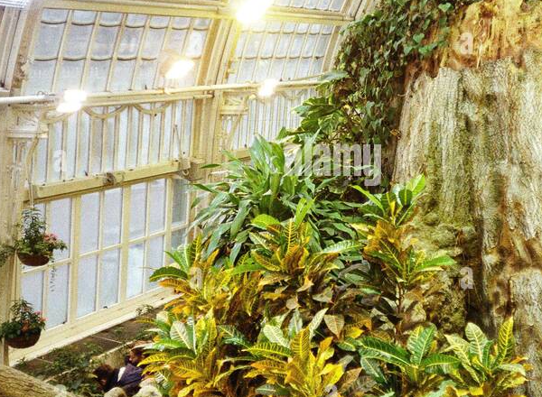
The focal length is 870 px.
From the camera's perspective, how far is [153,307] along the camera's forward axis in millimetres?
12878

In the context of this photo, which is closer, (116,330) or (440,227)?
(440,227)

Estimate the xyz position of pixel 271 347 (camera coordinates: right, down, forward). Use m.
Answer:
(0.01, 0.88, 5.15)

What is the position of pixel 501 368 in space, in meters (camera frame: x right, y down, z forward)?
(1.31, 0.97, 4.87)

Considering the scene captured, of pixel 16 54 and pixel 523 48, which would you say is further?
pixel 16 54

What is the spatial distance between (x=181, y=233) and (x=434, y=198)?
8.58m

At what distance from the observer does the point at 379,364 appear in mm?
5245

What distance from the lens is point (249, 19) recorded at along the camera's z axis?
46.2 ft

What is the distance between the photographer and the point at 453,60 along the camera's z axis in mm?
6206

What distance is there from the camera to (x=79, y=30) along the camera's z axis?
1168 centimetres

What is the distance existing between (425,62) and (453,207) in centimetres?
117

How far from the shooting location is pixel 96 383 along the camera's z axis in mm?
9027

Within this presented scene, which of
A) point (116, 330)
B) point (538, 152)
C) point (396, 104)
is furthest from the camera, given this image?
point (116, 330)

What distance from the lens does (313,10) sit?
16.7 m

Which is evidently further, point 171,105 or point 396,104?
point 171,105

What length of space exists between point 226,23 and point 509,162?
29.5ft

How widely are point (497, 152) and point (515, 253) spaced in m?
0.72

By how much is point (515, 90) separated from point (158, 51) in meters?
8.25

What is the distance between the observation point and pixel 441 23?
6346 mm

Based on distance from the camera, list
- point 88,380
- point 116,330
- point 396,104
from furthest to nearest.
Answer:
point 116,330 > point 88,380 > point 396,104

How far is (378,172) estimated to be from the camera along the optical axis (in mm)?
6853

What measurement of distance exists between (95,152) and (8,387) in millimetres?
7657

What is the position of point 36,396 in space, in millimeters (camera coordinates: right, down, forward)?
(-1300, 1105, 4957)
